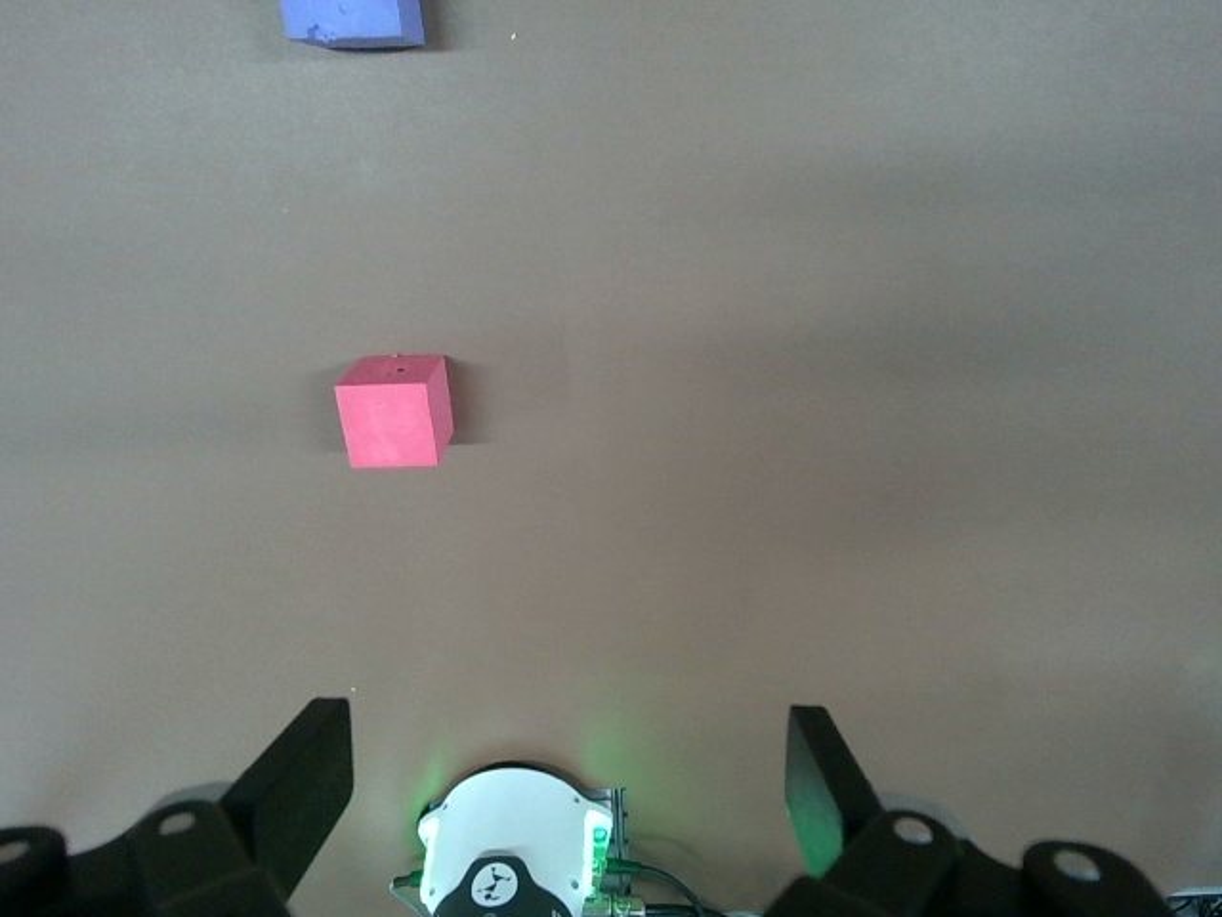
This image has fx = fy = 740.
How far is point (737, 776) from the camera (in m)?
0.709
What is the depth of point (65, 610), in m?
0.609
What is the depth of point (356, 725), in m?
0.669
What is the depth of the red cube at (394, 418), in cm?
51.7
